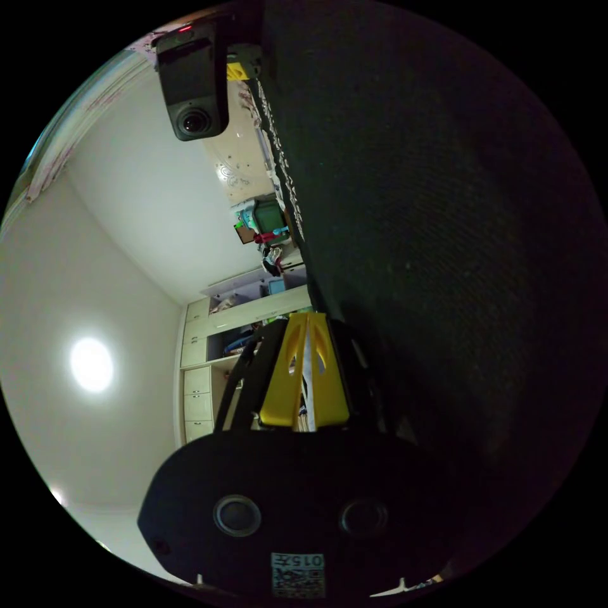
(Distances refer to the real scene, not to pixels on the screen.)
* **Euclidean pixel x=240, y=254–pixel x=197, y=315:** 5.1 feet
* **Euclidean pixel x=163, y=397–pixel x=195, y=278:** 7.2 feet
* **Euclidean pixel x=228, y=282–pixel x=244, y=185:** 6.2 feet
* **estimated depth of pixel x=163, y=397:** 6.9 feet
* **pixel x=197, y=315 depth:** 10.6 feet
* **nearer item, pixel x=211, y=410 vs pixel x=240, y=254:** pixel x=211, y=410
* **pixel x=244, y=185 camera distance:** 6.1 feet
